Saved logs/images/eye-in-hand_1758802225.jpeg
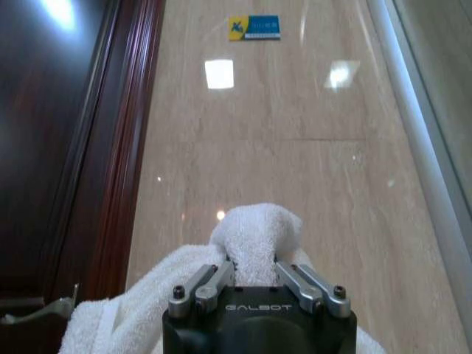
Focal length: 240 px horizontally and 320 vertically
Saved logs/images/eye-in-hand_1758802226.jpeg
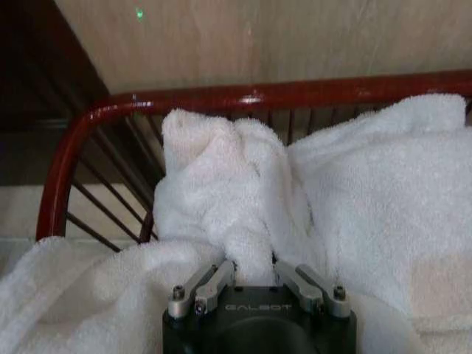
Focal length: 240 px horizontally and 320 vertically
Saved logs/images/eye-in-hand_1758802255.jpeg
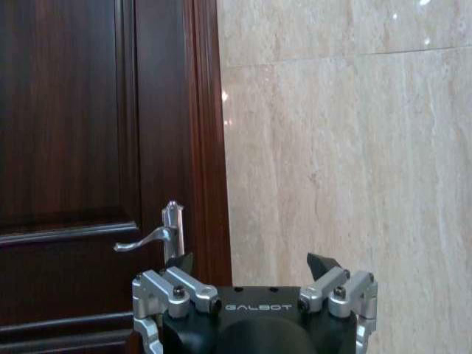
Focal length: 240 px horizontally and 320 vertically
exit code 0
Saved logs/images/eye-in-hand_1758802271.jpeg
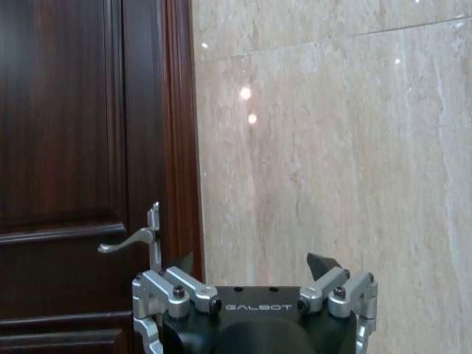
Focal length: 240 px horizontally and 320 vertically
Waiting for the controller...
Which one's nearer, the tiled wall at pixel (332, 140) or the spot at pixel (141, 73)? tiled wall at pixel (332, 140)
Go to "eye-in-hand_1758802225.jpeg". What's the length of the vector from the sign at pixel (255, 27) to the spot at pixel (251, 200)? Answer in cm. 33.6
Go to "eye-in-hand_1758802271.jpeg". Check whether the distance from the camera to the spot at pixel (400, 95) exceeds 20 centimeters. yep
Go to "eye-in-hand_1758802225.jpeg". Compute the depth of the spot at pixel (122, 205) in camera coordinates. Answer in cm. 39.6
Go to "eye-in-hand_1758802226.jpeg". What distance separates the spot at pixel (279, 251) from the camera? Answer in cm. 18.1
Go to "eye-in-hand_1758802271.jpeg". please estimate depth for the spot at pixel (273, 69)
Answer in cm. 36.5
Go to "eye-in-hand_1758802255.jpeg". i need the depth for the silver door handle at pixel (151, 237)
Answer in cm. 43.5
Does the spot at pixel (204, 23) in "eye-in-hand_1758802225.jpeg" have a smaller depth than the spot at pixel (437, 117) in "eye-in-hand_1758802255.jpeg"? nope
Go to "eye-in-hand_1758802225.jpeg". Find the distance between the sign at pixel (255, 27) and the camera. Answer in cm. 56.1
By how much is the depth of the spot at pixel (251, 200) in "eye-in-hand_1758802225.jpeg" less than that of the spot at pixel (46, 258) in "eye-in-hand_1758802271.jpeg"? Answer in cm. 9.1
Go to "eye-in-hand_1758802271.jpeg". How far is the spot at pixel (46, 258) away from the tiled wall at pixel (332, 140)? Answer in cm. 59.0
